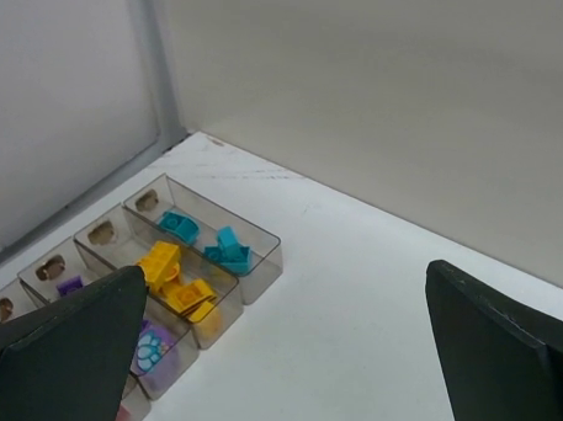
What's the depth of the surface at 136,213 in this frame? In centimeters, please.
Roughly 68.9 centimeters.

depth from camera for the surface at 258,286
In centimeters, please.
Roughly 61.6 centimeters.

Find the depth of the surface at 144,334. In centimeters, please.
Roughly 56.0 centimeters.

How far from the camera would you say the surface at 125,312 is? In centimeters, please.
Roughly 13.5 centimeters.

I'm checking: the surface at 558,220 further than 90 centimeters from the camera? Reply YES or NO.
NO.

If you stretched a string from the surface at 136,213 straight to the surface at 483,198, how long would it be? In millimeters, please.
Roughly 467 millimeters.

